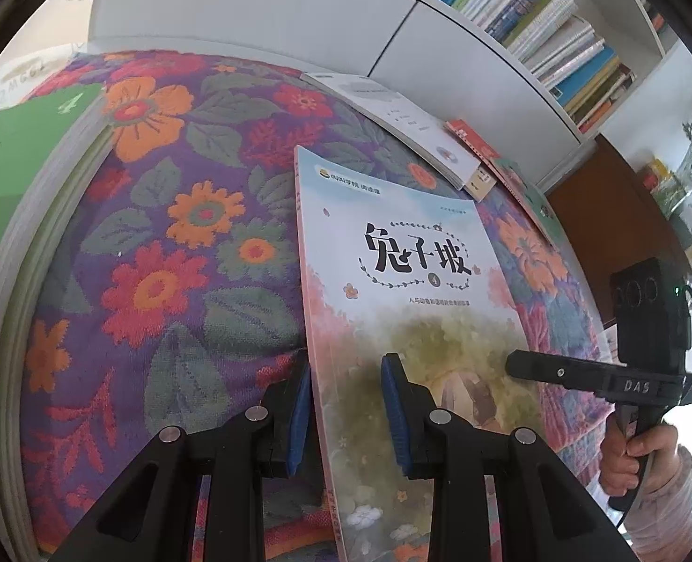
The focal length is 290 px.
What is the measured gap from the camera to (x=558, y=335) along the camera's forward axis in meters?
0.239

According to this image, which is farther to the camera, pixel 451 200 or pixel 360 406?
pixel 451 200

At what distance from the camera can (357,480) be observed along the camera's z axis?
9.6cm

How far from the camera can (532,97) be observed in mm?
375

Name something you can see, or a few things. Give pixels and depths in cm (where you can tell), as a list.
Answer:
- flowered tablecloth (158, 266): 10.7 cm
- white bookshelf (556, 54)
- green book (13, 162)
- teal book (536, 205): 38.5 cm
- white book (393, 111): 29.3 cm
- red book (472, 139)

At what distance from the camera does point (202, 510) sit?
0.066 metres

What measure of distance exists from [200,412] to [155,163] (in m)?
0.137

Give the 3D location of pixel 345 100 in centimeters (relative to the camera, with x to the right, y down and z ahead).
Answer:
(0.0, -19.4, 26.5)

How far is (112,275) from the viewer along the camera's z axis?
93 millimetres

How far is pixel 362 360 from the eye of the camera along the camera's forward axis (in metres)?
0.125

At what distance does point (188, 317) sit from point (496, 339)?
0.607ft

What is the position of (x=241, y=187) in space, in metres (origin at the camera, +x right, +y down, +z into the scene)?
(-0.059, -0.054, 0.151)

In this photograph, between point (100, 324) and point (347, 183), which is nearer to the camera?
point (100, 324)

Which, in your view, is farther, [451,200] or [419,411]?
[451,200]

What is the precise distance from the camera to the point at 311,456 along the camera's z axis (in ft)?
0.321

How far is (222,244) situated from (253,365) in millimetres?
59

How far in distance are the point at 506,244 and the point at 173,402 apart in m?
0.305

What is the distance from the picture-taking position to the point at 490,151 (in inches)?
15.73
